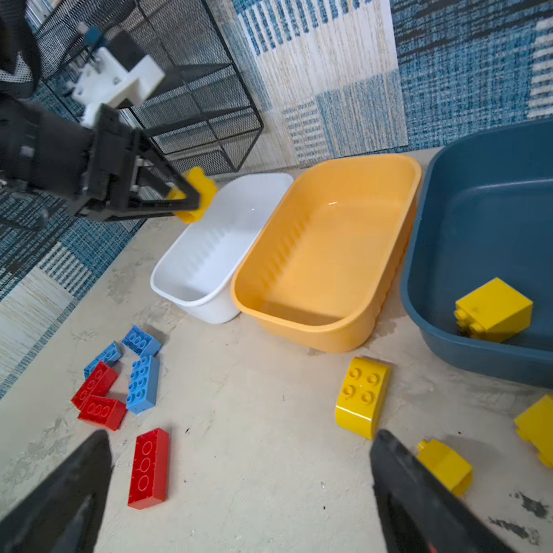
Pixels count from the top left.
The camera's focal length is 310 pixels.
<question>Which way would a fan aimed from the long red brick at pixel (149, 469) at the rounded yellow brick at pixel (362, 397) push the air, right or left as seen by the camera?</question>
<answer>Right</answer>
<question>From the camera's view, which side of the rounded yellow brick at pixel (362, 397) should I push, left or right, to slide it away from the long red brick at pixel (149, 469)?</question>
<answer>Left</answer>
